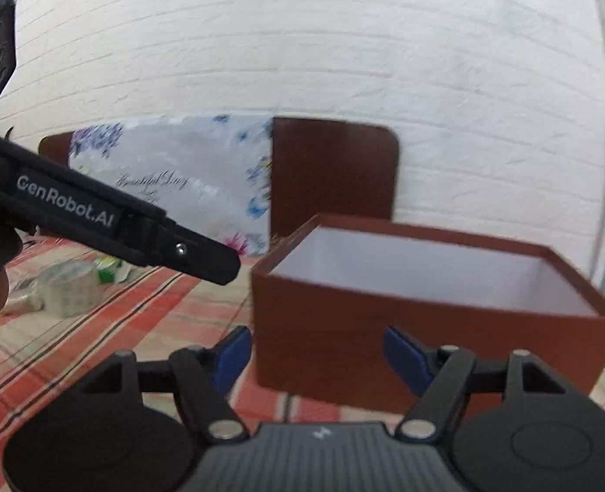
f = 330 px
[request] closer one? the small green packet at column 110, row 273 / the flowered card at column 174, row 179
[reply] the small green packet
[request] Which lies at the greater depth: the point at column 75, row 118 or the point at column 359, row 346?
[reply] the point at column 75, row 118
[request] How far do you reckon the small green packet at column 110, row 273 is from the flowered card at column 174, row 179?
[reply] 21.1 cm
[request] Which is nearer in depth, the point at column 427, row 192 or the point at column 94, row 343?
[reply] the point at column 94, row 343
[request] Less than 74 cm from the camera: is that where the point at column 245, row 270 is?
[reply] yes
